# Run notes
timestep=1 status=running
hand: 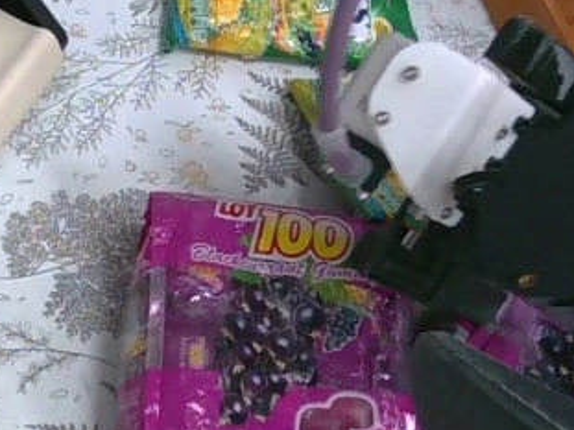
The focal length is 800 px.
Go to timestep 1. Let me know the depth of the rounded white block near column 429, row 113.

Depth: 30.6 cm.

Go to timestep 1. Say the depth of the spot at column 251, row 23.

Maybe 50.1 cm.

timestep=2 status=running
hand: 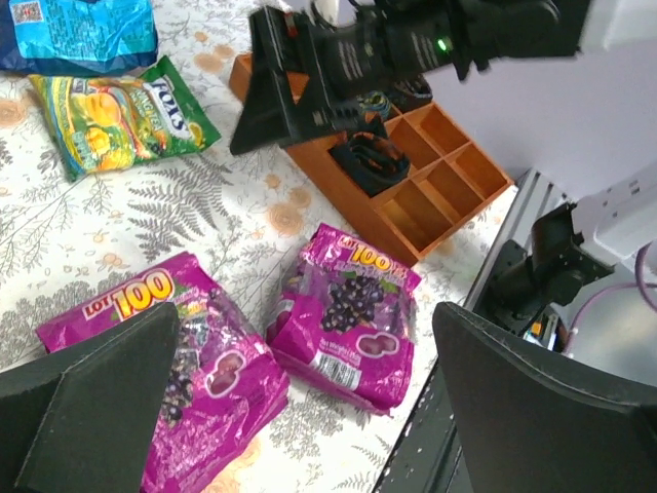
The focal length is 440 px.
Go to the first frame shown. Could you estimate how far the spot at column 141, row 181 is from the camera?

Roughly 45.0 cm from the viewpoint.

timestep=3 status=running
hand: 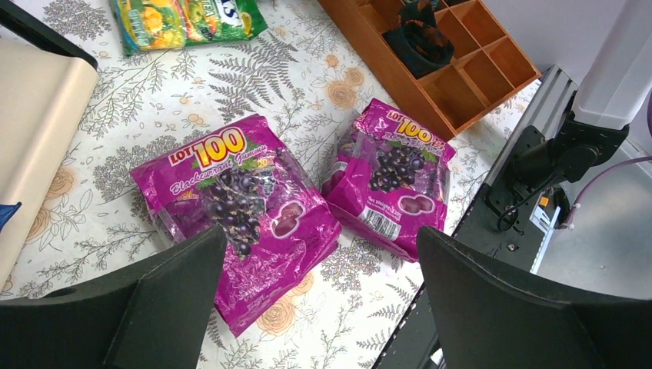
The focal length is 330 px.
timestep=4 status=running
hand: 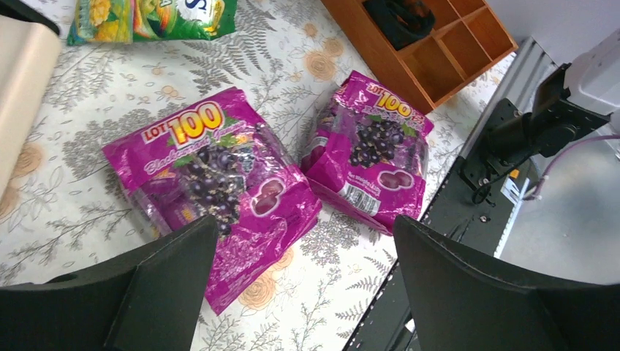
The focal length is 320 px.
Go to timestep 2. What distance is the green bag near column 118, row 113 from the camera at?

Approximately 46.1 cm.

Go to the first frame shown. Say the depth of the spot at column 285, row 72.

Its depth is about 52.1 cm.

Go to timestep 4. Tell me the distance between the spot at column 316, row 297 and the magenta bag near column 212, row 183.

About 16.7 cm apart.

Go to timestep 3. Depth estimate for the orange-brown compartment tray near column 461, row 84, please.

Estimated at 48.5 cm.

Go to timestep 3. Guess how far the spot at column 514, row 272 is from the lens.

The camera is 8.9 cm from the spot at column 514, row 272.

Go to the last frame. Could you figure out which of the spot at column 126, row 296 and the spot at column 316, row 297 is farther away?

The spot at column 316, row 297 is more distant.

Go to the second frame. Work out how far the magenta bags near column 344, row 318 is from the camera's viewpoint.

The depth is 42.5 cm.

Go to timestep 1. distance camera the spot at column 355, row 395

I'd say 36.7 cm.

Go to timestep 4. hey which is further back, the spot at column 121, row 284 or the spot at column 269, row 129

The spot at column 269, row 129 lies farther out.

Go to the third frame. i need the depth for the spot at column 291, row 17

47.1 cm or so.

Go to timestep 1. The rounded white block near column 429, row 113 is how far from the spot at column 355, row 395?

They're about 13.7 cm apart.

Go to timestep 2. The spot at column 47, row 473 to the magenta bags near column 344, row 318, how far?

Roughly 35.8 cm in a straight line.

